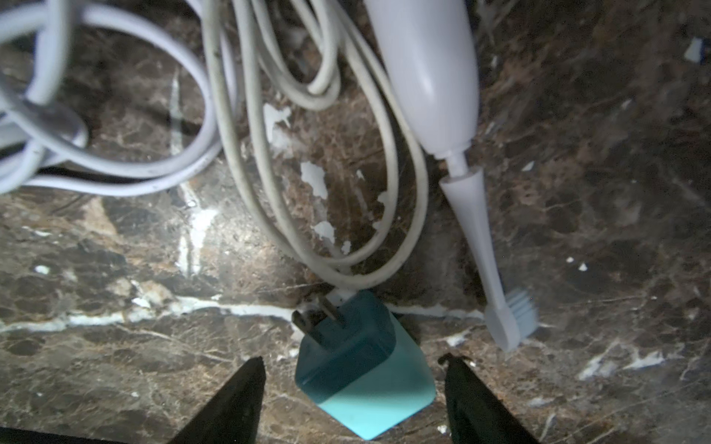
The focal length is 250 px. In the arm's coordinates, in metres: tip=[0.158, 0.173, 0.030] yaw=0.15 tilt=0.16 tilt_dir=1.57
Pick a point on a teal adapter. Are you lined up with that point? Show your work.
Teal adapter: pixel (361, 369)
Where the gripper would land: (353, 370)
Offset right in the picture ~ 0.003 m
Offset up in the picture ~ 0.004 m
Picture right, in the arm's axes = (cos(yaw), sin(yaw)) = (cos(0.15), sin(0.15)) = (0.989, 0.149)
Picture up, in the arm's axes = (-sin(yaw), cos(yaw)) = (-0.149, 0.989)
Move = offset right * picture right + offset up * picture up = 0.003 * (0.989, 0.149) + 0.004 * (-0.149, 0.989) = (0.002, 0.004) m
New position = tip + move = (0.158, 0.173) + (0.002, 0.004) = (0.160, 0.177) m
Length of the move = sqrt(0.002**2 + 0.004**2) = 0.004 m
Lined up (within 0.02 m)? 0.004 < 0.02, so yes
